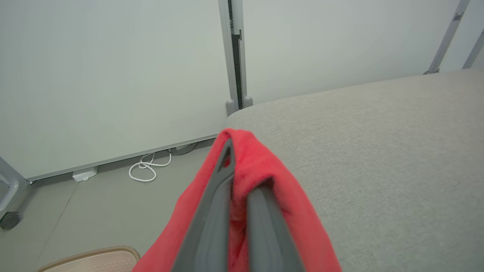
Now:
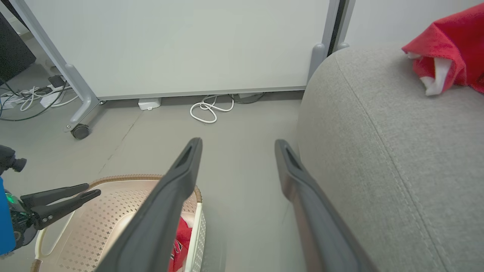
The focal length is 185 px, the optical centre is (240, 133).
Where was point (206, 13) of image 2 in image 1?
[127, 91]
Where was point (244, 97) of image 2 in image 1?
[180, 148]
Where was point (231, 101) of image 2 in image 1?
[168, 155]
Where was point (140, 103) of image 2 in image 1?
[75, 176]
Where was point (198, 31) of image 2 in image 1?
[123, 105]
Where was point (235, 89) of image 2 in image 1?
[169, 145]
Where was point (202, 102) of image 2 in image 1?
[141, 162]
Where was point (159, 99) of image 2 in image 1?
[95, 168]
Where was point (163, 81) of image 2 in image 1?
[96, 151]
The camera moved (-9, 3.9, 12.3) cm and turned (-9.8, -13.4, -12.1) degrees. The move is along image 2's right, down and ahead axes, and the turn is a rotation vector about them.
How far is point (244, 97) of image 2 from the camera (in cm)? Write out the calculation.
In image 1: (180, 148)
Lens distortion: small
Without the rotation = (180, 148) rotated by (9.8, 13.4, 12.1) degrees = (226, 108)
Shift in x = 226 − 244 = -18 px
Pixels from centre = 226 − 240 = -14 px
Depth = (focal length × move right − pixels from centre × move ahead) ÷ shift = (185 × (-9) − (-14) × 12.3) ÷ (-18) = (-1665 − (-172.2)) ÷ (-18) = -1492.8 ÷ (-18) = 82.9 cm
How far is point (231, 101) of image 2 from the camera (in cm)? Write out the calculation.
In image 1: (168, 155)
Lens distortion: small
Without the rotation = (168, 155) rotated by (9.8, 13.4, 12.1) degrees = (215, 113)
Shift in x = 215 − 231 = -16 px
Pixels from centre = 215 − 240 = -25 px
Depth = (focal length × move right − pixels from centre × move ahead) ÷ shift = (185 × (-9) − (-25) × 12.3) ÷ (-16) = (-1665 − (-307.5)) ÷ (-16) = -1357.5 ÷ (-16) = 84.8 cm
